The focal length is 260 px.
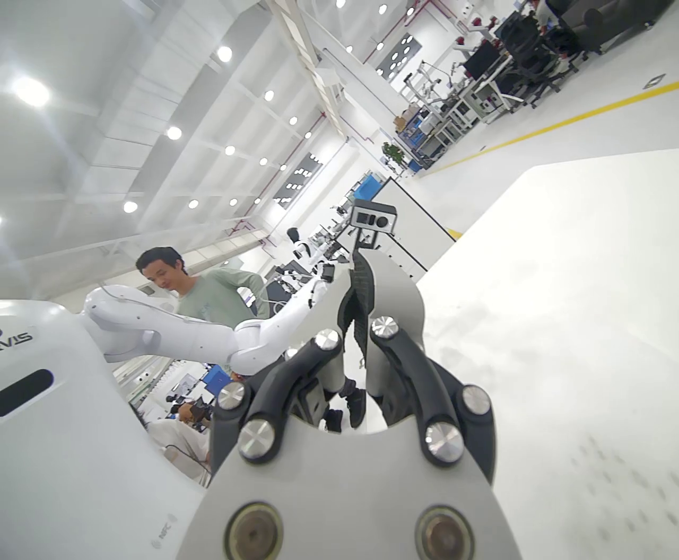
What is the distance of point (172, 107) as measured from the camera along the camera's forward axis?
10.069 feet

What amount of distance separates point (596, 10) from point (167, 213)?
6.184 meters

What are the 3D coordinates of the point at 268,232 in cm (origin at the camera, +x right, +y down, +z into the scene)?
(-185.3, -83.7, 596.5)

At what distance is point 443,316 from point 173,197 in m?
4.995

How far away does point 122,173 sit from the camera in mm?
3137

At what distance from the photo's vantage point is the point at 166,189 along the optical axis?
3915 mm

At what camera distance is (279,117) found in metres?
4.968

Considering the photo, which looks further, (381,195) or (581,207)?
(381,195)

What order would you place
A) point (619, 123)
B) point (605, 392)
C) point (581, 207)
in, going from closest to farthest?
1. point (605, 392)
2. point (581, 207)
3. point (619, 123)

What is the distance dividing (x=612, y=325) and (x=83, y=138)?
4149 mm

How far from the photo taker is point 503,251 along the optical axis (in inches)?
18.14

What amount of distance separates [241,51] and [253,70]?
0.444 meters

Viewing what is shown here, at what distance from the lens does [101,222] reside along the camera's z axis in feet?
10.958

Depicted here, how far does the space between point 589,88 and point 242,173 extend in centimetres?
544.4

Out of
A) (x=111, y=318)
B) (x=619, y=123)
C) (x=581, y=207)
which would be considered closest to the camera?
(x=581, y=207)

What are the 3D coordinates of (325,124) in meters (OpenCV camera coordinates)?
(-0.489, -3.320, 5.847)

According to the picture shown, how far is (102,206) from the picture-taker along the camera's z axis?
318.1 centimetres

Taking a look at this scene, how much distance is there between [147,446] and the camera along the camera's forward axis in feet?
1.091

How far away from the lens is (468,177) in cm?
337.4

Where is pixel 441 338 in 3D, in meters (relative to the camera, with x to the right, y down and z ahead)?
(0.162, 0.121, 0.435)

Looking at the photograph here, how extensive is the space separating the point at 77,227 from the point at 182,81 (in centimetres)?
236.8

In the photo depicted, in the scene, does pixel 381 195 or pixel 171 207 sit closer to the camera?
pixel 381 195

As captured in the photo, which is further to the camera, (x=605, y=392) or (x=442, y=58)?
(x=442, y=58)
